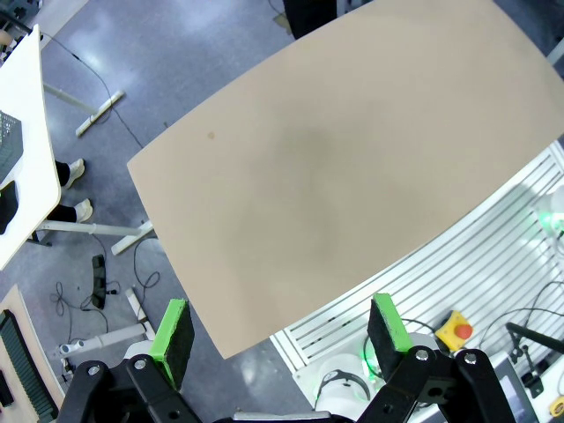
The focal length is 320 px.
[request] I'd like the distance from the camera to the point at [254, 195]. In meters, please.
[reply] 0.743 m
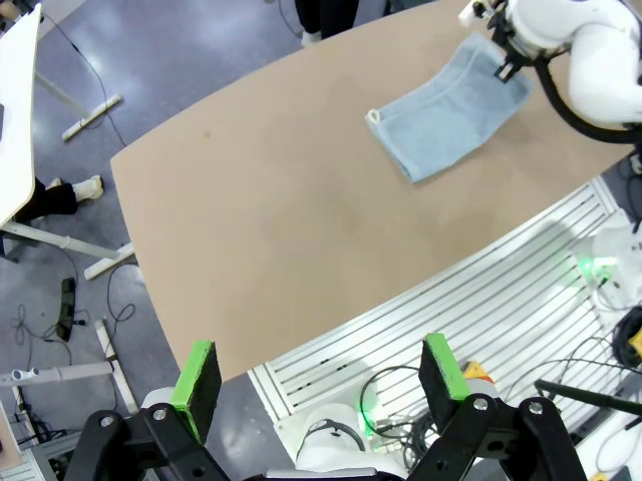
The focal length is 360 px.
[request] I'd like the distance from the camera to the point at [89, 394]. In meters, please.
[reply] 1.584 m
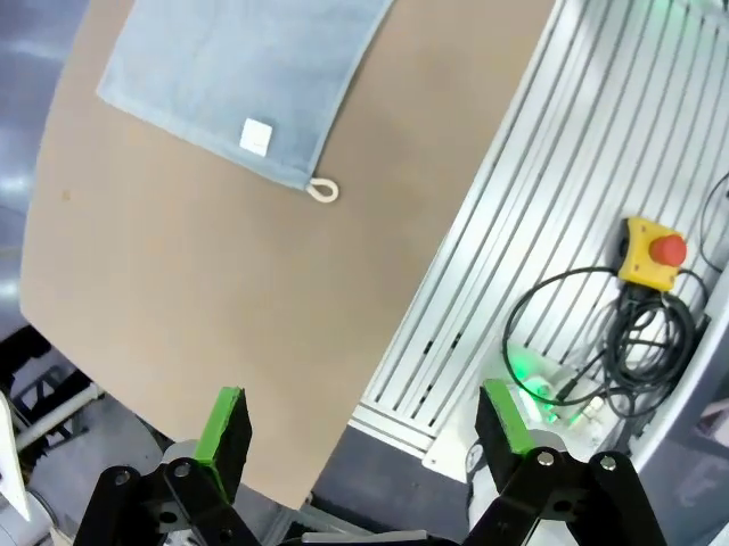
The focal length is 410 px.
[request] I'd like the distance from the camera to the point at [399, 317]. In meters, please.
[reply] 0.417 m
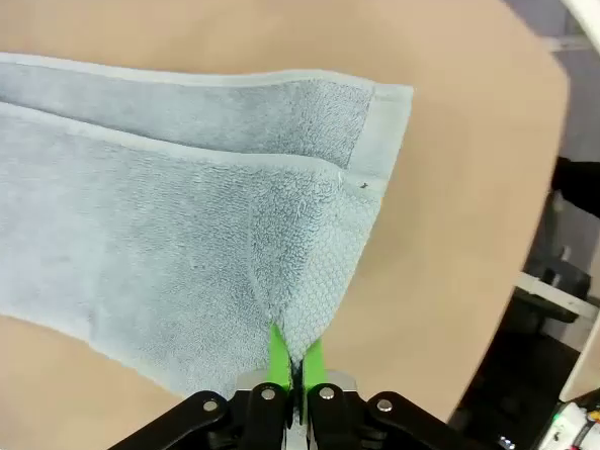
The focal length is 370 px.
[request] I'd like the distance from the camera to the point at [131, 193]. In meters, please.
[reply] 0.196 m
